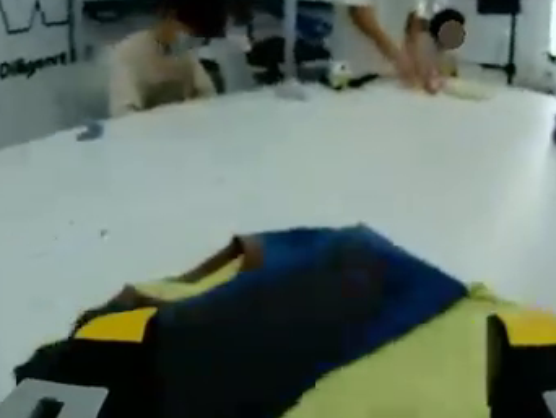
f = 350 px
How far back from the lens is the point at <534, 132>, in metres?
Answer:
0.699 meters or so.
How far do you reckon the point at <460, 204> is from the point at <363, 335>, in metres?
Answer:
Looks like 0.263 meters.
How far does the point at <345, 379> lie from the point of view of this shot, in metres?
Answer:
Roughly 0.206 meters from the viewpoint.
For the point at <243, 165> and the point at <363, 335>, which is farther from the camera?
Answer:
It's the point at <243, 165>.
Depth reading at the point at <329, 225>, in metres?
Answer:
It's 0.382 meters away.
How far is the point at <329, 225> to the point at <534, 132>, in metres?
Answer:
~0.708 meters
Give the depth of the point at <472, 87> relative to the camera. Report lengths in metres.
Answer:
About 1.252 meters from the camera.
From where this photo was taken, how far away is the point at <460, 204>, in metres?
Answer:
Maybe 0.406 meters.
